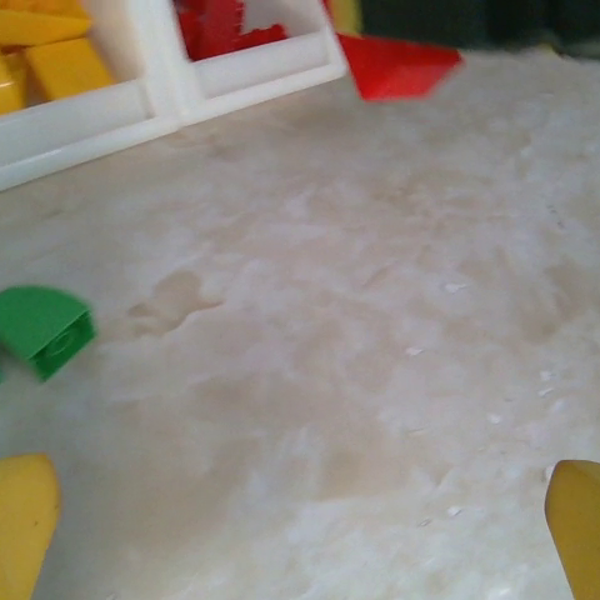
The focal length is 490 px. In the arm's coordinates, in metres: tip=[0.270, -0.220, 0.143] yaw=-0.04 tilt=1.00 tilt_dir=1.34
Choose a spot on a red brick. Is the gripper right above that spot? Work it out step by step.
Red brick: pixel (400, 65)
Going straight down, the gripper lands at: (214, 535)
Offset right in the picture ~ 0.025 m
Offset up in the picture ~ 0.115 m
Picture right, in the arm's axes = (cos(yaw), sin(yaw)) = (cos(-0.04), sin(-0.04)) = (0.999, -0.040)
Picture up, in the arm's axes = (-sin(yaw), cos(yaw)) = (0.040, 0.999)
Move = offset right * picture right + offset up * picture up = 0.025 * (0.999, -0.040) + 0.115 * (0.040, 0.999) = (0.030, 0.114) m
New position = tip + move = (0.270, -0.220) + (0.030, 0.114) = (0.300, -0.106) m
Length of the move = sqrt(0.030**2 + 0.114**2) = 0.118 m
Lined up (within 0.02 m)? 0.118 >= 0.02, so no
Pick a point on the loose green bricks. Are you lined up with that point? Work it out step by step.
Loose green bricks: pixel (34, 320)
Going straight down, the gripper lands at: (214, 535)
Offset right in the picture ~ -0.081 m
Offset up in the picture ~ 0.072 m
Picture right, in the arm's axes = (cos(yaw), sin(yaw)) = (cos(-0.04), sin(-0.04)) = (0.999, -0.040)
Picture up, in the arm's axes = (-sin(yaw), cos(yaw)) = (0.040, 0.999)
Move = offset right * picture right + offset up * picture up = -0.081 * (0.999, -0.040) + 0.072 * (0.040, 0.999) = (-0.078, 0.075) m
New position = tip + move = (0.270, -0.220) + (-0.078, 0.075) = (0.192, -0.145) m
Length of the move = sqrt((-0.078)**2 + 0.075**2) = 0.108 m
Lined up (within 0.02 m)? 0.108 >= 0.02, so no
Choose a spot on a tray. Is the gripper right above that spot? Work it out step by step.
Tray: pixel (58, 131)
Going straight down, the gripper lands at: (214, 535)
Offset right in the picture ~ -0.092 m
Offset up in the picture ~ 0.162 m
Picture right, in the arm's axes = (cos(yaw), sin(yaw)) = (cos(-0.04), sin(-0.04)) = (0.999, -0.040)
Picture up, in the arm's axes = (-sin(yaw), cos(yaw)) = (0.040, 0.999)
Move = offset right * picture right + offset up * picture up = -0.092 * (0.999, -0.040) + 0.162 * (0.040, 0.999) = (-0.085, 0.166) m
New position = tip + move = (0.270, -0.220) + (-0.085, 0.166) = (0.185, -0.054) m
Length of the move = sqrt((-0.085)**2 + 0.166**2) = 0.186 m
Lined up (within 0.02 m)? 0.186 >= 0.02, so no
